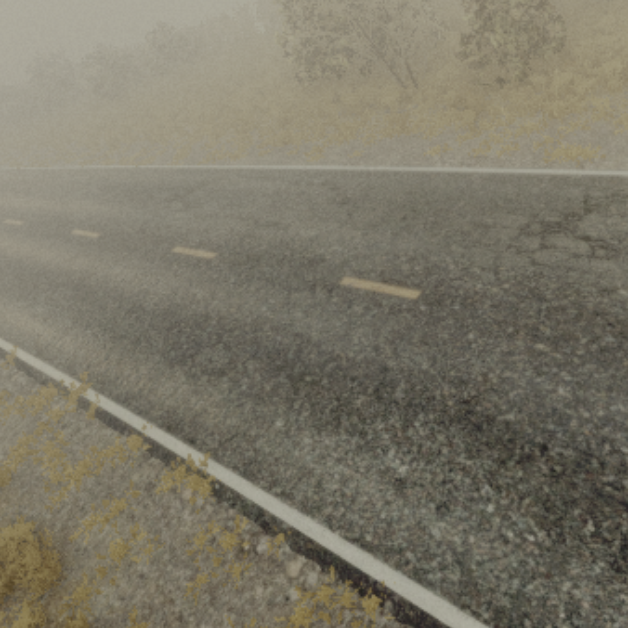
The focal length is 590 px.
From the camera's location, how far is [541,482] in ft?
21.2

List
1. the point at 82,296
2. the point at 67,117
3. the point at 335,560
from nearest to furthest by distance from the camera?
the point at 335,560 < the point at 82,296 < the point at 67,117

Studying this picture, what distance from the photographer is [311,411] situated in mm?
8913

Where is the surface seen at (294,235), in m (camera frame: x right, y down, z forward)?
(-0.38, -1.75, 12.82)

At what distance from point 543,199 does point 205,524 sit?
718 centimetres

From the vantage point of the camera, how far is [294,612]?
7.23 m

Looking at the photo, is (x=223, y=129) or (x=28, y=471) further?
(x=223, y=129)

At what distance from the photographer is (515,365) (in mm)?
7601

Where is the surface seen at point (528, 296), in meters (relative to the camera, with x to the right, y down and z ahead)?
(3.10, -0.26, 8.29)

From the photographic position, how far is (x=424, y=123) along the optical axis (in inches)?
575

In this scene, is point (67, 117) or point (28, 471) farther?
point (67, 117)

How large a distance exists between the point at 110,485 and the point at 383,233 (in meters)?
6.04

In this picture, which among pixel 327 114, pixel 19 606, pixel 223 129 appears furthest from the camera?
pixel 223 129

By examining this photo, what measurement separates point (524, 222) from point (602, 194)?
1.38m

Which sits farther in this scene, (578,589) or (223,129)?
(223,129)

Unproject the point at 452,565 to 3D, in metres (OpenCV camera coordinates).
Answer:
(1.45, 2.50, 6.44)

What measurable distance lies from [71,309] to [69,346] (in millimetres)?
1599

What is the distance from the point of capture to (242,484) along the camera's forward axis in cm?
870

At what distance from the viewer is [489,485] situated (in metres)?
6.74

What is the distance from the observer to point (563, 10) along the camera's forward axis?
15.7 meters

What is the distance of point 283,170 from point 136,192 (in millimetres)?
6023

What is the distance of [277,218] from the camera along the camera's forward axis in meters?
13.8

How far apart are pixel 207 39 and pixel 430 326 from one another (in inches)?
1217
